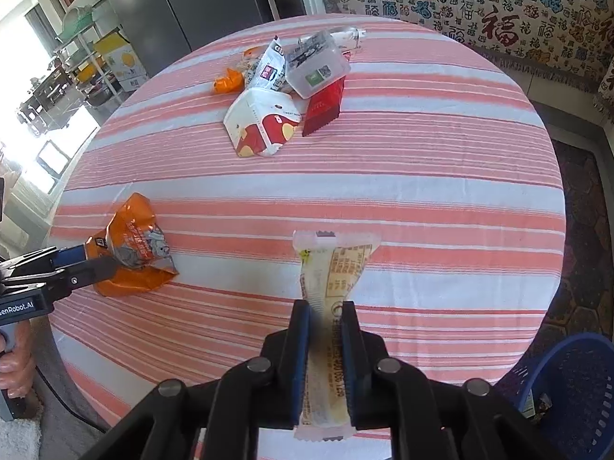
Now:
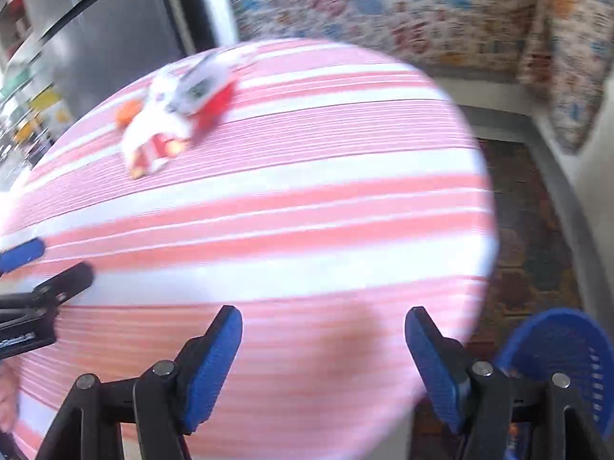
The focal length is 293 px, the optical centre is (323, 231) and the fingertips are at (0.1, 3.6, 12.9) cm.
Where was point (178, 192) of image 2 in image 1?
[293, 183]
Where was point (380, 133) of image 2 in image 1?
[490, 157]
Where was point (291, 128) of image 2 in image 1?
[407, 134]
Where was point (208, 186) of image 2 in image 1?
[326, 182]
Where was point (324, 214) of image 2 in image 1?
[436, 234]
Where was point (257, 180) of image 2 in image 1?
[376, 186]
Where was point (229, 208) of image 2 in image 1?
[347, 210]
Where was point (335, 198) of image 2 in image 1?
[447, 220]
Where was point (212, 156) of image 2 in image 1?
[328, 149]
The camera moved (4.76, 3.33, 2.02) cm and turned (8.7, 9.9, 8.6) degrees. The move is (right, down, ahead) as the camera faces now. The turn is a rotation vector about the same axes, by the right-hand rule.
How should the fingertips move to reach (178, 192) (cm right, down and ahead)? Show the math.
Match in image 1: (293, 183)
Lens distortion: too large to triangulate
Estimated depth ≈ 20.8 cm
Right of the camera ≈ -11.3 cm
Down from the camera ≈ -3.0 cm
Offset = (right, down, depth) - fingertips = (-11.3, -3.0, 20.8) - (0.1, 3.6, 12.9) = (-11.4, -6.6, 7.9) cm
Is that point where the fingertips would close? no
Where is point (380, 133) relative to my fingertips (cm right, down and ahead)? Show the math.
Match in image 1: (490, 157)
Lens distortion: too large to triangulate
Estimated depth ≈ 22.3 cm
Right of the camera ≈ 4.6 cm
Down from the camera ≈ -7.9 cm
Offset = (right, down, depth) - fingertips = (4.6, -7.9, 22.3) - (0.1, 3.6, 12.9) = (4.5, -11.5, 9.4) cm
Is that point where the fingertips would close? no
